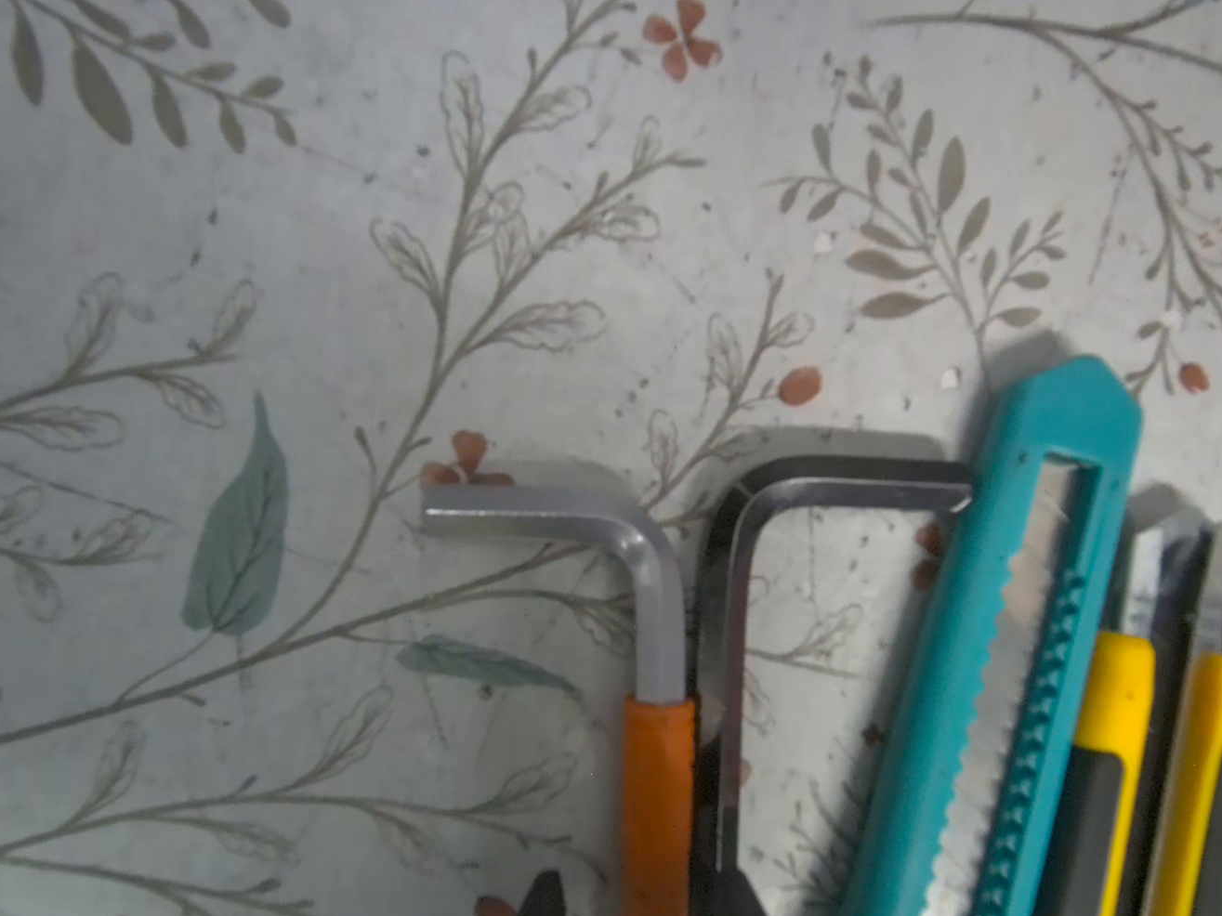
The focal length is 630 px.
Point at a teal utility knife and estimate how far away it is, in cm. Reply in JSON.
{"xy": [973, 880], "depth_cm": 11.6}
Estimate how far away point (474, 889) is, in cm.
10.6
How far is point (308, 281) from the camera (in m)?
0.10
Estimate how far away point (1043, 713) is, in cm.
10.6
